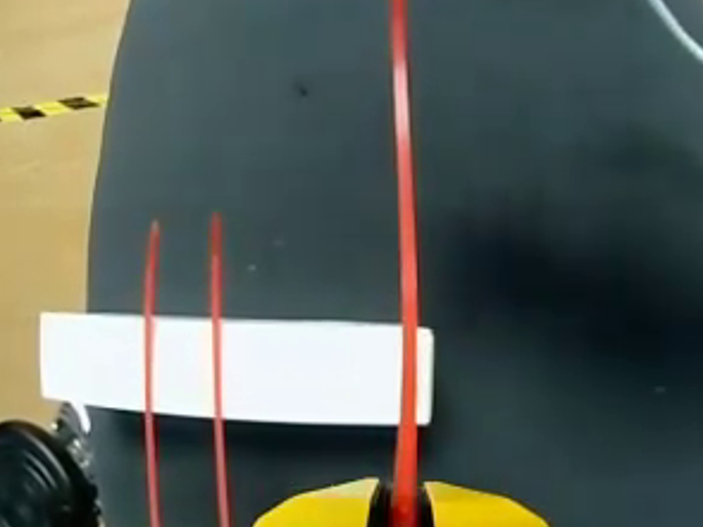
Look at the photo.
Operator: Which one is farther, camera-wise: the white block at (232, 373) or the black table at (589, 158)?
Robot: The black table is further away.
Operator: Given 60 cm, is the spot at pixel (94, 103) nearer the camera than that? Reply YES or NO.
Robot: NO.
Operator: Does the spot at pixel (287, 380) sit beyond the 60 cm mark from the camera? Reply YES or NO.
Robot: NO.
Operator: Given 20 cm, is the spot at pixel (534, 432) nearer the camera than that? Reply YES or NO.
Robot: NO.
